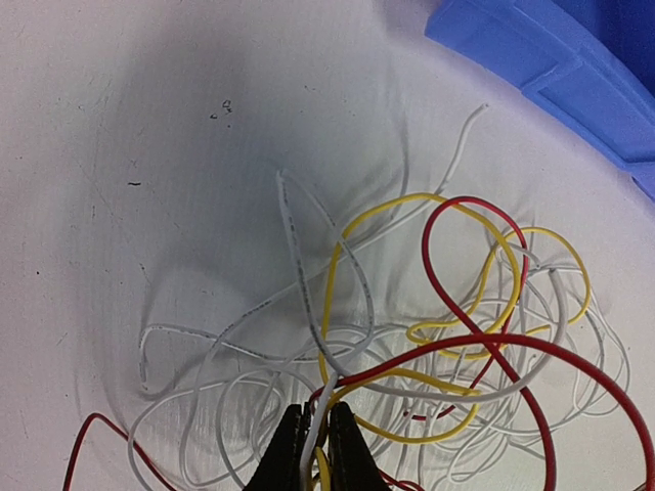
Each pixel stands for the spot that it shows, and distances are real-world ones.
What's the spatial distance between the spot at pixel <160, 114> and the spot at pixel <239, 206>? A rough figure will do. Answer: around 4 cm
Roughly how much farther back than the spot at pixel <41, 151> is the spot at pixel <557, 373>? A rough figure will do. Answer: around 5 cm
How far is the spot at pixel <41, 151> located from the spot at pixel <594, 319>? A rough figure will do. Answer: around 27 cm
How far away does the spot at pixel <87, 206> sit from the point where this was shot? A rough figure will do. Answer: around 10 cm
Which object has the greater depth, the spot at pixel <557, 193> or the spot at pixel <239, 206>? Answer: the spot at pixel <557, 193>
I'd like the distance from the camera to the spot at pixel <160, 114>. A rough figure will do. Answer: around 11 cm
Need depth of the spot at pixel <594, 319> from the camera. A rough figure will do. Answer: around 15 cm
